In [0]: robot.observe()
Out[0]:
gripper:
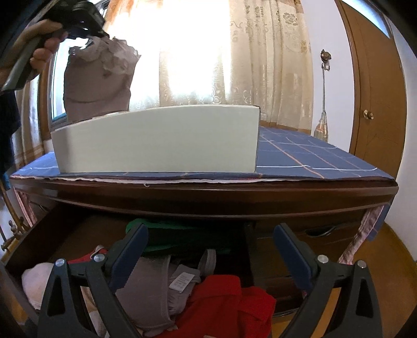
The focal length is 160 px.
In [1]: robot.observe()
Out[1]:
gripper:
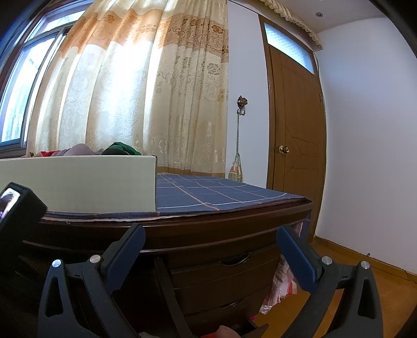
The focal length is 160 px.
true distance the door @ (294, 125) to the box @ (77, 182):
1364 mm
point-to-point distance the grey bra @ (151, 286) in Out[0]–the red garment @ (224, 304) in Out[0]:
84 mm
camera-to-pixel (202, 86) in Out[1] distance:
714 mm
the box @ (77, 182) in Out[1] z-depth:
169 mm
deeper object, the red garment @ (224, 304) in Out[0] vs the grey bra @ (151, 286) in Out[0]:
the grey bra
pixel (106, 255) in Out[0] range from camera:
65 mm
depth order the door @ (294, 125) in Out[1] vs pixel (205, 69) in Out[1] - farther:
the door @ (294, 125) in Out[1]
